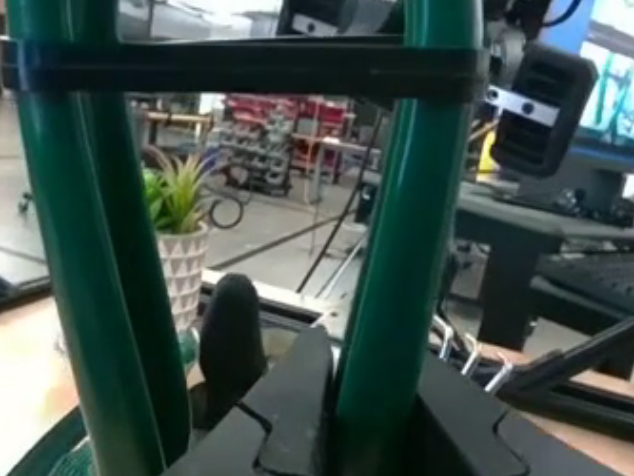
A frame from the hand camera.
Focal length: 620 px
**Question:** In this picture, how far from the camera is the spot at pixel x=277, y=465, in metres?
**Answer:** Maybe 0.061m.

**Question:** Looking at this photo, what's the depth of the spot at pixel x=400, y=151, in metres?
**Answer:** Maybe 0.072m.

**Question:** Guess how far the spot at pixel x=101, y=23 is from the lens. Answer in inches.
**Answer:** Estimated at 3.0in.

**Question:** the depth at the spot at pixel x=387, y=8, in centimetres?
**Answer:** I'd say 33.9cm.

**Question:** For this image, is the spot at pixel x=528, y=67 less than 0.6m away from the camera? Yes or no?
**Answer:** Yes.

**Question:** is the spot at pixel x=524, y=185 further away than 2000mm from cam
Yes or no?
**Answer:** No.

